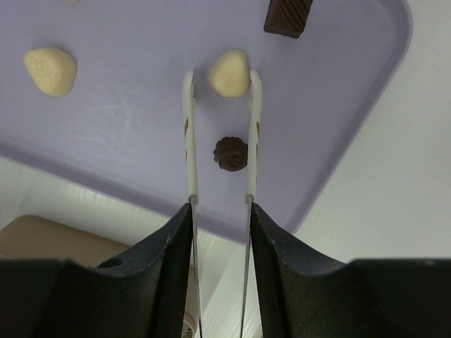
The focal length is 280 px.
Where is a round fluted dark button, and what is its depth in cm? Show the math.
Pixel: (231, 153)
Edge pixels: (230, 136), (230, 171)
Size in the image = 171 − 136 = 35 px
True size ≈ 2.7 cm
Depth = focal length × true size ÷ size in the image = 280 × 2.7 ÷ 35 = 21.6 cm
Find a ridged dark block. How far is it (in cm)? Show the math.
Pixel: (287, 15)
Edge pixels: (267, 11), (307, 20)
Size in the image = √((307 − 267)² + (20 − 11)²) = 41 px
True size ≈ 2.7 cm
Depth = focal length × true size ÷ size in the image = 280 × 2.7 ÷ 41 = 18.4 cm
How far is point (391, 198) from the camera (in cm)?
25.1
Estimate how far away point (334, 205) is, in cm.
25.1
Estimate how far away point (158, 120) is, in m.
0.216
